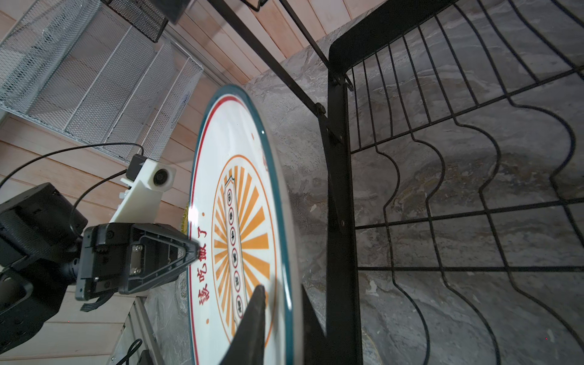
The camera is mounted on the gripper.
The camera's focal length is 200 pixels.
Q1. pixel (x=327, y=335) vs pixel (x=207, y=85), which is further away
Reply in plain English.
A1. Pixel (x=207, y=85).

Q2. Give the depth of pixel (x=208, y=336) relative to the camera. Reply in plain English.
A2. It's 18.4 centimeters away.

Q3. Tell me the distance between pixel (x=327, y=335) and pixel (x=208, y=336). Reply in plain English.
A3. About 10.8 centimeters apart.

Q4. How far apart, point to point, are pixel (x=207, y=286) and pixel (x=95, y=112)? Reply in plain English.
A4. Looks like 52.8 centimeters.

